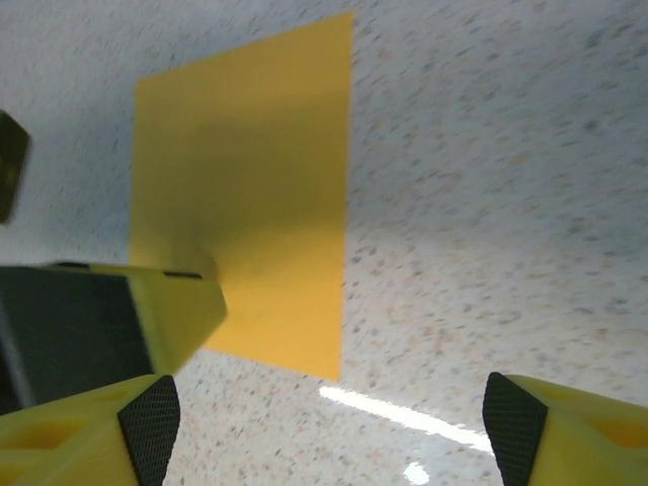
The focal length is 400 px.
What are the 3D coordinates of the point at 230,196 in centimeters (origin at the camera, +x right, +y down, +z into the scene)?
(-5.9, -3.1, 24.5)

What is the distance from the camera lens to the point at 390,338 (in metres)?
0.188

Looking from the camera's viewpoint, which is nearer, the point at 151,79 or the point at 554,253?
the point at 554,253

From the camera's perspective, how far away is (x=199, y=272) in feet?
0.849

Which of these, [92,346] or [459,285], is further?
[459,285]

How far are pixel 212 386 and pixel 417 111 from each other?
202mm

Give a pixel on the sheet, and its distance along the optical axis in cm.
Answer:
(265, 192), 23.0 cm

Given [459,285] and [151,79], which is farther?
[151,79]

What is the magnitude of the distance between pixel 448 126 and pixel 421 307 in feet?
0.267

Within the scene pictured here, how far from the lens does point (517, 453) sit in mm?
78

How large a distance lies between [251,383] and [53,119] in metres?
0.325

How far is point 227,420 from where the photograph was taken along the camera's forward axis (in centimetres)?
24.5

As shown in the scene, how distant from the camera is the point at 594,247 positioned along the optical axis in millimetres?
145

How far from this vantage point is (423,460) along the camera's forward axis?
178mm

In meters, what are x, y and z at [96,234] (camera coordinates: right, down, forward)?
(-0.191, -0.011, 0.328)

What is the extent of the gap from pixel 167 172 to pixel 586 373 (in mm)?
266

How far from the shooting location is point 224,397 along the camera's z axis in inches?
9.70

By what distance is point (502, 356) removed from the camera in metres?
0.161
